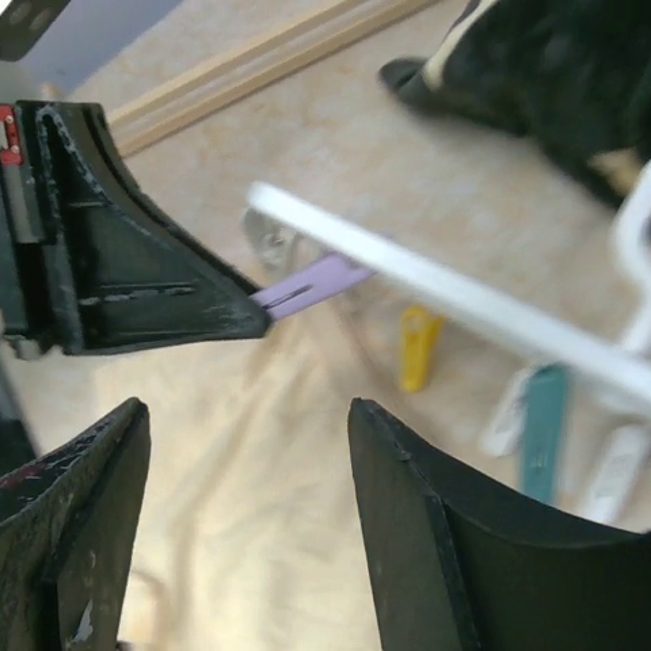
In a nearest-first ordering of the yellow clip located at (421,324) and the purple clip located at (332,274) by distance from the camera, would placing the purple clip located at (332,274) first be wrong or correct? correct
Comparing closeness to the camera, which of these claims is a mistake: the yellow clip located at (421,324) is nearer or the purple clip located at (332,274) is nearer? the yellow clip is nearer
